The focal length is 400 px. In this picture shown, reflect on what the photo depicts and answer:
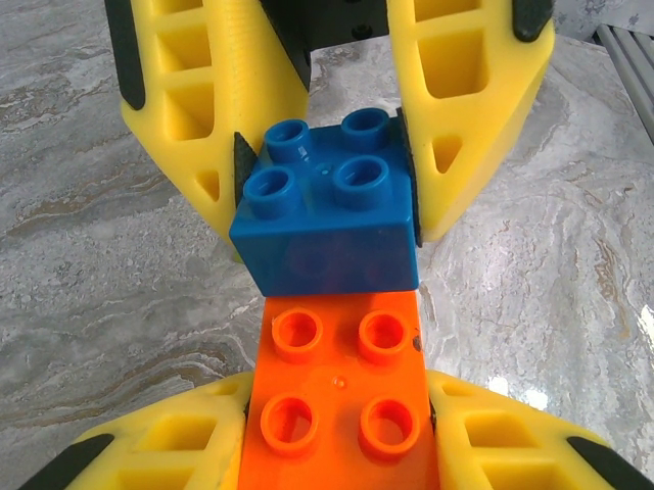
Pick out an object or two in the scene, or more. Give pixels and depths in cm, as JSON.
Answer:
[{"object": "orange brick", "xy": [337, 388], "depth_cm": 7.0}, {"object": "blue brick", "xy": [327, 219], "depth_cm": 6.6}]

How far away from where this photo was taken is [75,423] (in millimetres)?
154

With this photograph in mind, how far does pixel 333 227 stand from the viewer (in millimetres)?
65

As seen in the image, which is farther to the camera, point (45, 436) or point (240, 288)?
point (240, 288)

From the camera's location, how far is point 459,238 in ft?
0.82

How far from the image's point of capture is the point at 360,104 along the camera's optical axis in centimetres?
32.9

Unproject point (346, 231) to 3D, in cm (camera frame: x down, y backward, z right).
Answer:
(-0.2, -6.5, 0.2)

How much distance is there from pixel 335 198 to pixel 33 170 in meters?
0.24

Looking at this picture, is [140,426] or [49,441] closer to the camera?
[140,426]

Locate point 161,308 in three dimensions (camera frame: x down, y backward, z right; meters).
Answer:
(0.030, -0.190, -0.081)

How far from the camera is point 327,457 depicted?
0.06 m

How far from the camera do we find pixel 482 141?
2.60 inches

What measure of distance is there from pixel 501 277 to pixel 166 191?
0.20 metres

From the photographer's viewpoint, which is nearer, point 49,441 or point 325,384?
point 325,384

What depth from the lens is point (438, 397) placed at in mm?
74

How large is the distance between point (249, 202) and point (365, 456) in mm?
45

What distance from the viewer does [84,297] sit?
0.614 ft

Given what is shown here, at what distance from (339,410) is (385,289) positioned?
24 mm
